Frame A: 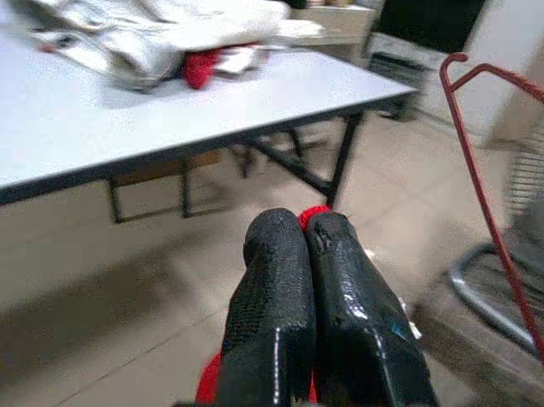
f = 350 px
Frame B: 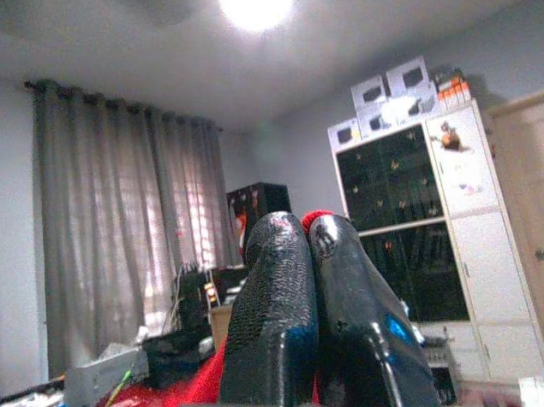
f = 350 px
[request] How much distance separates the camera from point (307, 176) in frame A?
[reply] Approximately 30.0 inches
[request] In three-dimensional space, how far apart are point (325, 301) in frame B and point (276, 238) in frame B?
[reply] Approximately 0.7 inches
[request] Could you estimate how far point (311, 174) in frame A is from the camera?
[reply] Approximately 30.1 inches
